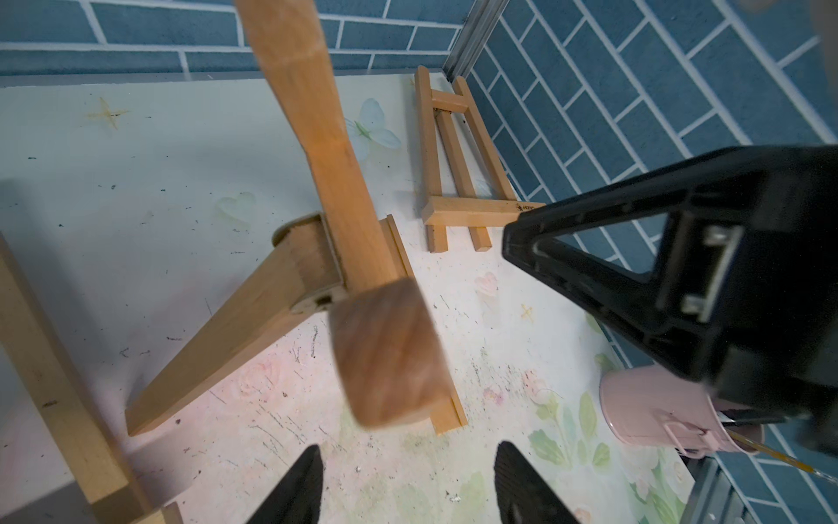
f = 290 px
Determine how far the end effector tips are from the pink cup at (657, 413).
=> 40.3 cm
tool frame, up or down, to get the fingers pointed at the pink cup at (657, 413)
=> down
